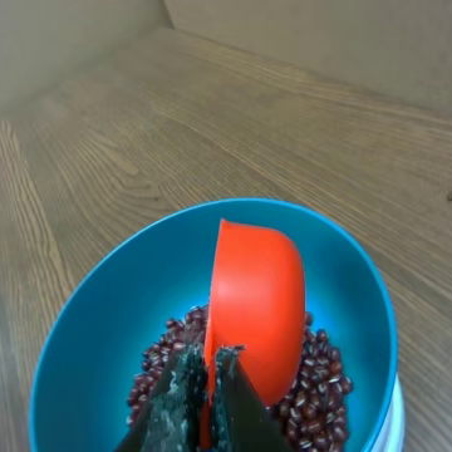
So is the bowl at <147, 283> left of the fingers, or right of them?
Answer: Left, as far as I can tell.
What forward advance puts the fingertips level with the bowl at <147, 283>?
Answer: About 0.145 m along the axis.
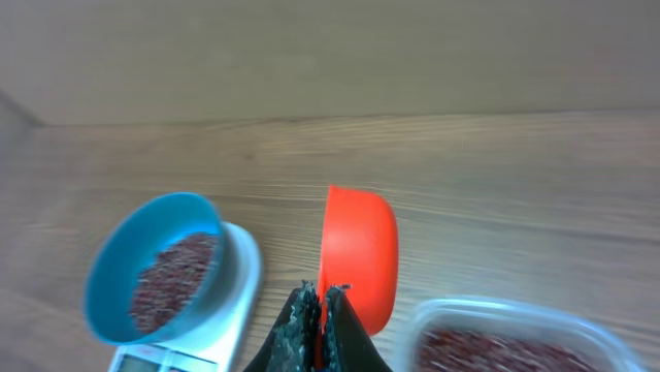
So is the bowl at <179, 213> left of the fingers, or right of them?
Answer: Left, as far as I can tell.
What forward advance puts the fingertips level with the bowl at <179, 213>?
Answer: About 0.291 m along the axis.
